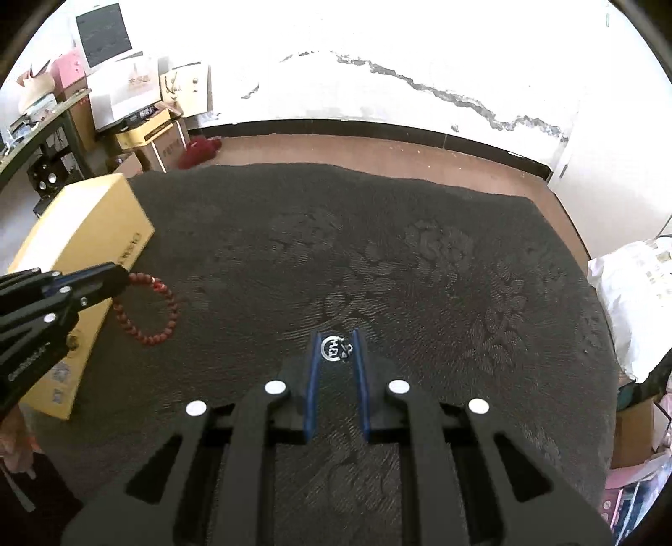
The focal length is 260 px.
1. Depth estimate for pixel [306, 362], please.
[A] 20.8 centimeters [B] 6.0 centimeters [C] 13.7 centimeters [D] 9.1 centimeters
[D] 9.1 centimeters
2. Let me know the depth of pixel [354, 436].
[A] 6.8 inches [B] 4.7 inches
[A] 6.8 inches
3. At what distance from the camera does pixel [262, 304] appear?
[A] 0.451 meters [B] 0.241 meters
[B] 0.241 meters
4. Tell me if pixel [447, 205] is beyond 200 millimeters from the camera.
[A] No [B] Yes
[B] Yes
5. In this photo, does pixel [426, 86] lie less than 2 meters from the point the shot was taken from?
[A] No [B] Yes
[B] Yes
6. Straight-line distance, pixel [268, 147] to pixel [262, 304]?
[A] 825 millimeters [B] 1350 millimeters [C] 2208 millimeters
[B] 1350 millimeters
